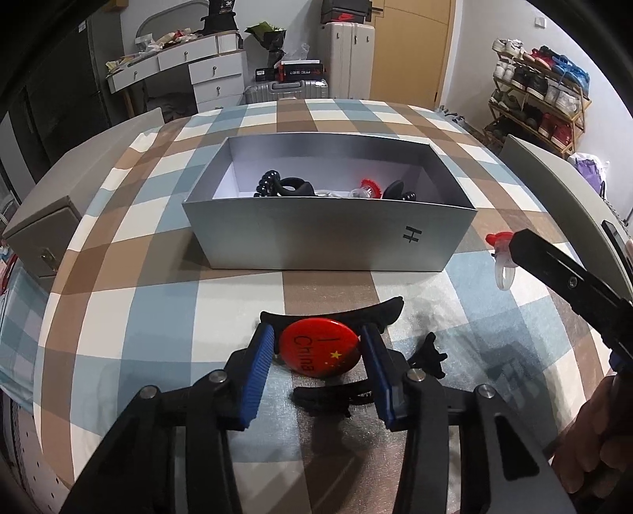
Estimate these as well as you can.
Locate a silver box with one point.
<328, 241>
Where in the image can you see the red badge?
<321, 352>
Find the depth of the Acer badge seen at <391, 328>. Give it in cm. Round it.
Not visible
